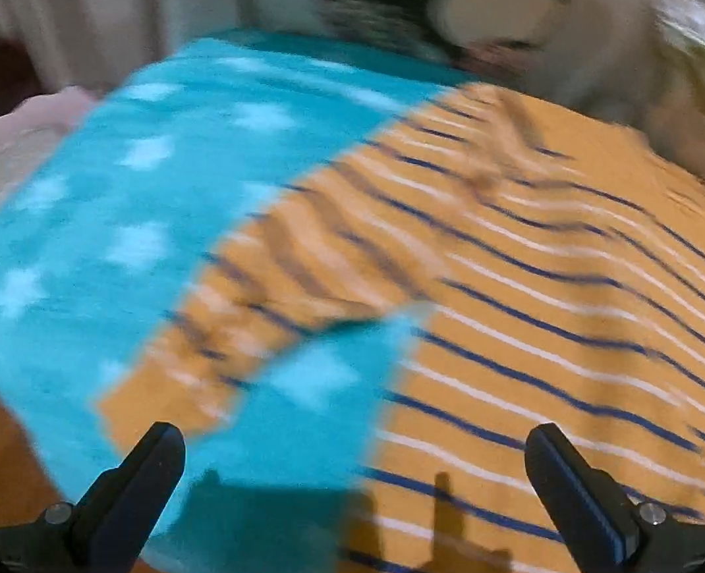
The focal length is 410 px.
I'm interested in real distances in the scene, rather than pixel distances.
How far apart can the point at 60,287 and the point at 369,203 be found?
210 millimetres

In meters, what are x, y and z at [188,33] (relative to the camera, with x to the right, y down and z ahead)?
(-0.224, -0.352, 0.446)

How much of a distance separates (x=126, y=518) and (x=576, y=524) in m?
0.102

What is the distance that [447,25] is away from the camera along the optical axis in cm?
35.4

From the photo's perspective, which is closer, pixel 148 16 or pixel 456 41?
pixel 456 41

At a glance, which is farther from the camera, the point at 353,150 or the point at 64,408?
the point at 353,150

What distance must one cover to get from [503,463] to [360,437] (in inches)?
2.65

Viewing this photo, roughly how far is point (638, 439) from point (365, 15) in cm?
45.9

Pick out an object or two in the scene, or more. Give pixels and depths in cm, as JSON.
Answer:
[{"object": "turquoise star-print blanket", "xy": [110, 208], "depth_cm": 25.4}]

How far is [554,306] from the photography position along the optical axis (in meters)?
0.214

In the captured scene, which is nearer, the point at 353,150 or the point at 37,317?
the point at 37,317

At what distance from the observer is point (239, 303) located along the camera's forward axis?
0.205 m

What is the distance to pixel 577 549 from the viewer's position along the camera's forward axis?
0.068 meters

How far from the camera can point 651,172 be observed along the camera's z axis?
290 millimetres

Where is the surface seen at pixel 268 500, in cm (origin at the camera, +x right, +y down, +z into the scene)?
(-3.7, 9.2, 15.5)

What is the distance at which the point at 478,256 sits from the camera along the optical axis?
23.4cm

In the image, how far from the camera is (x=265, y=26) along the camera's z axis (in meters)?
0.444

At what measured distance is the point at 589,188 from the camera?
0.268 metres
